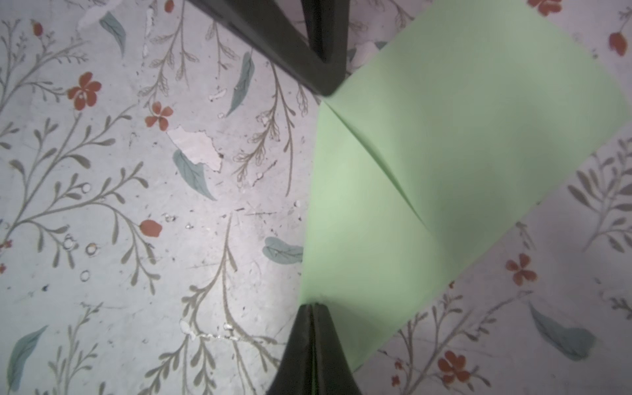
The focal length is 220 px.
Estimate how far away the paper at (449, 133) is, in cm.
10.6
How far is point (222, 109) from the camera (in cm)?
11.4
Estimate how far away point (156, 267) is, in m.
0.105
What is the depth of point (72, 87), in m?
0.120
